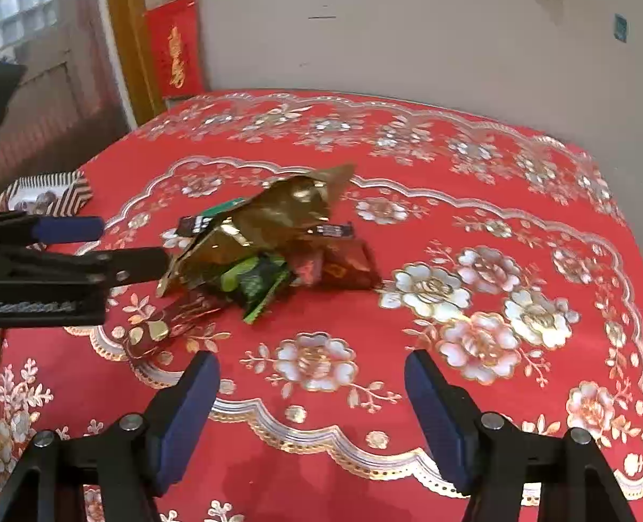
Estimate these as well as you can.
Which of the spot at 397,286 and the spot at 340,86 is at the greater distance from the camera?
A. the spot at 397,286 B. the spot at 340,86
B.
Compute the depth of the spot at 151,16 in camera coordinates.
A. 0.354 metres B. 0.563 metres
B.
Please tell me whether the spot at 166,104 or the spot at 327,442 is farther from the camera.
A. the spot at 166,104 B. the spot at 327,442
A.
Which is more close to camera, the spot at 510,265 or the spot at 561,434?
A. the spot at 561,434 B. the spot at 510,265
A.
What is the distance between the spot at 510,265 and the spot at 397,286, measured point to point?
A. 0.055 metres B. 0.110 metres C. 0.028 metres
B.
